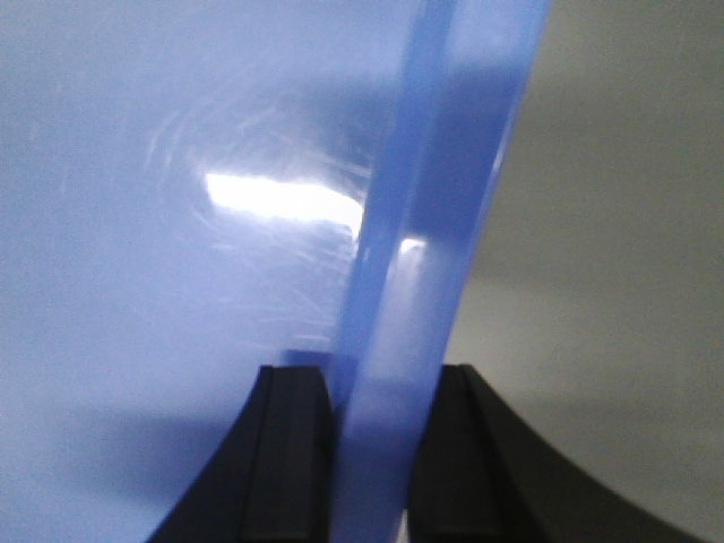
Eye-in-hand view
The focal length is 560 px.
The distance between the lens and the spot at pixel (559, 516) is 0.063 meters.
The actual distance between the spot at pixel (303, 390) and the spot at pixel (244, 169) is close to 0.068 meters.
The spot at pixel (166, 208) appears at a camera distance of 0.145 meters.
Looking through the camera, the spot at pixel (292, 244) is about 0.148 meters away.
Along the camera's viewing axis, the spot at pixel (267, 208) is 0.145 meters out.
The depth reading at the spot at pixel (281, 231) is 0.147 meters.
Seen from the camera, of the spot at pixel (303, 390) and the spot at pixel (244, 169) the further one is the spot at pixel (244, 169).
